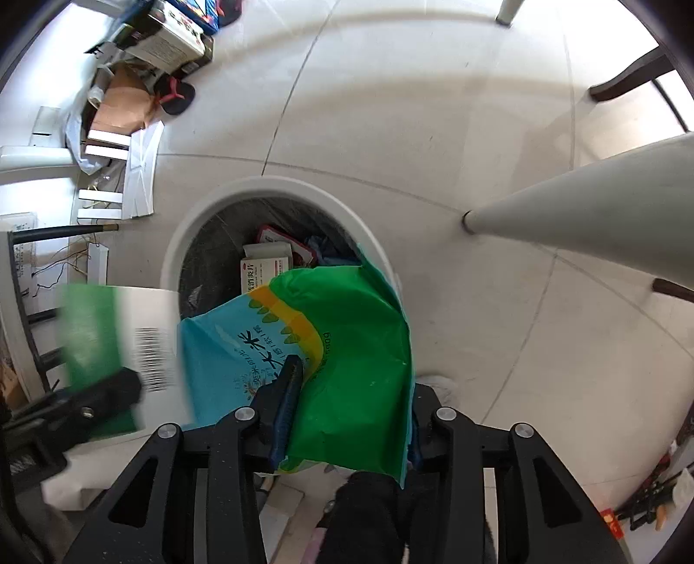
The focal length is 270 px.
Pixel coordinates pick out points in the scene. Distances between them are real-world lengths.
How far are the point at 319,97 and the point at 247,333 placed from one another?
49.0 centimetres

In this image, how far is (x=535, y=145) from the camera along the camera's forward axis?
35.1 cm

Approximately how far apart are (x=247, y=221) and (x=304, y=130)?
27.3cm

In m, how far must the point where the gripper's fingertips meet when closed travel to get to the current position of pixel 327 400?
0.034

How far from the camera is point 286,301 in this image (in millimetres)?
117

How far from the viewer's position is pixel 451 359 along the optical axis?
0.467 meters

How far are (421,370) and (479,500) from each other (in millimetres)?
460

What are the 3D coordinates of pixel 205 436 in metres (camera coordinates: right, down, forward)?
(-0.045, 0.044, 0.069)

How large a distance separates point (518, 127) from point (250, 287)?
54.0 cm

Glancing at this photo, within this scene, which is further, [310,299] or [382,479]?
[382,479]

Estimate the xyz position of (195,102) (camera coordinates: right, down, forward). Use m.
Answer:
(-0.363, -0.475, 0.443)

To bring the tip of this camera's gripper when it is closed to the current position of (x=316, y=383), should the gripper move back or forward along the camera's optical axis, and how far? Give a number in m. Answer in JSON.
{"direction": "back", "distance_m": 0.026}

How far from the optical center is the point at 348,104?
40.1 cm

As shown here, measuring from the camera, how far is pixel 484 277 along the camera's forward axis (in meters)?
0.427

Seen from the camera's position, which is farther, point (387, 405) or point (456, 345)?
point (456, 345)

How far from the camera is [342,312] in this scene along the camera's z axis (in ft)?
0.361

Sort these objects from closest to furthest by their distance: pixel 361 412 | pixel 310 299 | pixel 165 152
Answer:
pixel 361 412 → pixel 310 299 → pixel 165 152

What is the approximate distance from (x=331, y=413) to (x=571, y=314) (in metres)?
0.557

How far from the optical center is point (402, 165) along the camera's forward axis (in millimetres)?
412

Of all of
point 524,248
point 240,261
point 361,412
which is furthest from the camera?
point 524,248

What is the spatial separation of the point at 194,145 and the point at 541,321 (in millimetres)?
823

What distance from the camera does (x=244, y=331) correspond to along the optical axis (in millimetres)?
124

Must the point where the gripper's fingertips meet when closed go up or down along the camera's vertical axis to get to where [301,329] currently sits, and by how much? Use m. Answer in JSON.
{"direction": "up", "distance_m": 0.023}

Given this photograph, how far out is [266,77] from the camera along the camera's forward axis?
1.343 ft

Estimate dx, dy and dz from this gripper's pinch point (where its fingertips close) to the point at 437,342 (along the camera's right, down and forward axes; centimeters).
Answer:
(16.5, 4.3, 33.6)

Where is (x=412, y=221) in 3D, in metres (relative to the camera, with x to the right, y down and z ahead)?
(0.112, -0.129, 0.431)

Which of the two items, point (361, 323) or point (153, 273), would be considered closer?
point (361, 323)
